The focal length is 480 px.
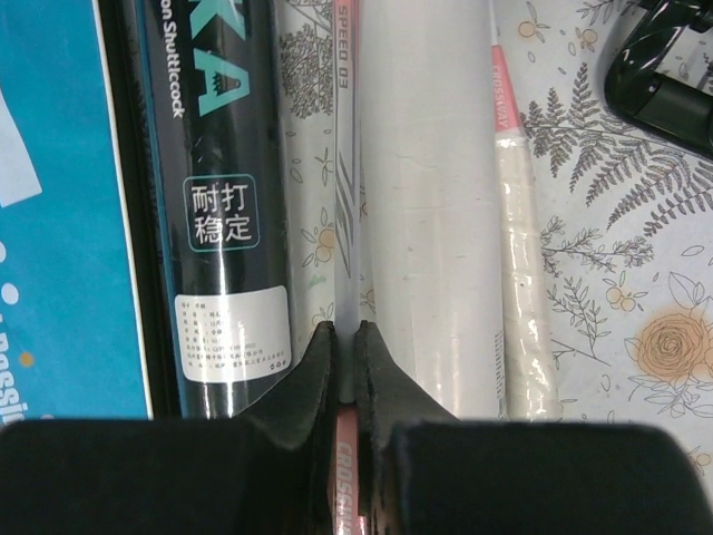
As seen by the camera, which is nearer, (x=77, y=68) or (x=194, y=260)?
(x=194, y=260)

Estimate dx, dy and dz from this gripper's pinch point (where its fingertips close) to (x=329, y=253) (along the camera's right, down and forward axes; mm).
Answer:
(-14, -28, 137)

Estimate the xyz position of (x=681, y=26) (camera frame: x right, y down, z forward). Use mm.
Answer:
(149, -110, 221)

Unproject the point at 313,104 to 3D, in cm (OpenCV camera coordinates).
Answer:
(-2.4, -9.2, 27.2)

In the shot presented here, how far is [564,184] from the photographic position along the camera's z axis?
274 mm

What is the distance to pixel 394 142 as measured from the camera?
0.715 ft

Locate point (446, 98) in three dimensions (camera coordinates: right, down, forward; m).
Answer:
(0.039, -0.074, 0.211)

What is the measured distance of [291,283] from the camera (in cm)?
25.3

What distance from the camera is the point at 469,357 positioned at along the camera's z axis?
230mm

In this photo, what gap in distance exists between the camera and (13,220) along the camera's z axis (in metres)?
0.260

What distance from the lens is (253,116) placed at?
0.723 ft

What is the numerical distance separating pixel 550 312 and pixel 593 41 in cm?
15.2

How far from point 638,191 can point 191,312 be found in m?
0.251

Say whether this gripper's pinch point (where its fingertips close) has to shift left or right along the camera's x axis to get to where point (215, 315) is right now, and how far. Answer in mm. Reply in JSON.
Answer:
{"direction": "left", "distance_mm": 65}

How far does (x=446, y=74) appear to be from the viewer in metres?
0.209

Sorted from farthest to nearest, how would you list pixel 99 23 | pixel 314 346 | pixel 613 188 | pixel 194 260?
pixel 613 188
pixel 99 23
pixel 194 260
pixel 314 346

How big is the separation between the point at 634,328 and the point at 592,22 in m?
0.174

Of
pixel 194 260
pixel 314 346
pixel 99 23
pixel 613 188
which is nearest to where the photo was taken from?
pixel 314 346

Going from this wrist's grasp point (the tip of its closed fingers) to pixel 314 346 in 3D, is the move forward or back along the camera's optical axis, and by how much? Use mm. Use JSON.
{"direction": "back", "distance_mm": 30}

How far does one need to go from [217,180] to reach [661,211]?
24.3 cm

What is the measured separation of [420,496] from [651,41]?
0.269m

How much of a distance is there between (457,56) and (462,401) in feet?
0.519

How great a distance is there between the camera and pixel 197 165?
0.217 m

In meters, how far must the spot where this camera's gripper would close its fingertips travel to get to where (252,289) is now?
0.095

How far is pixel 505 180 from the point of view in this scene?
0.248m

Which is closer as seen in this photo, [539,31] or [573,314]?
[539,31]

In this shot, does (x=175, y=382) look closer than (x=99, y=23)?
No
